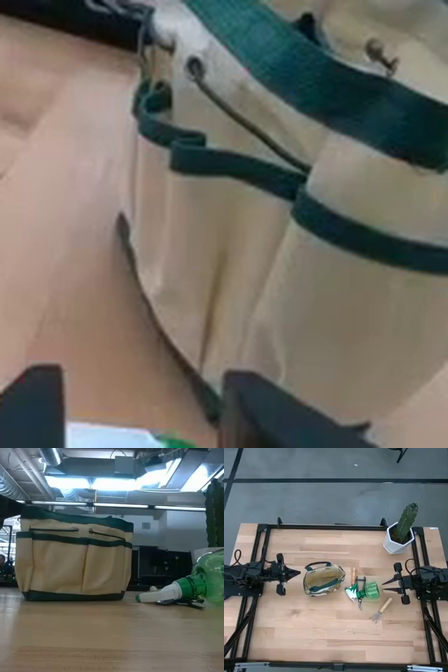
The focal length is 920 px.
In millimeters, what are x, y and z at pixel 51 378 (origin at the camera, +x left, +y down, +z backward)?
(19, 17, -100)

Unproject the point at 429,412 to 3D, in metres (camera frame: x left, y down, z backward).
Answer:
(-0.084, 0.080, -0.401)

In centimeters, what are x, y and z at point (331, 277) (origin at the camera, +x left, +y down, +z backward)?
(-3.2, 1.7, -29.6)

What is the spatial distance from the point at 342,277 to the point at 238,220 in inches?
1.66

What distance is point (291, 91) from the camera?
295 mm

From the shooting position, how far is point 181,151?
1.041ft

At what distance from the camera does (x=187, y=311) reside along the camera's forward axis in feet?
1.14

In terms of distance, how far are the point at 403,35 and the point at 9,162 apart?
8.27 inches

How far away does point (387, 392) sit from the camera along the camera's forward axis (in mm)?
324

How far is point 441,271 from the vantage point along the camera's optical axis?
0.29m

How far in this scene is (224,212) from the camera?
31.9 centimetres

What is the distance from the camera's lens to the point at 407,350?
30.9 cm

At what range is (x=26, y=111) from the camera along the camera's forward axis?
1.802 feet

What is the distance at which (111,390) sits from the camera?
342 millimetres

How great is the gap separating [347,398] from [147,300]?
0.11 metres
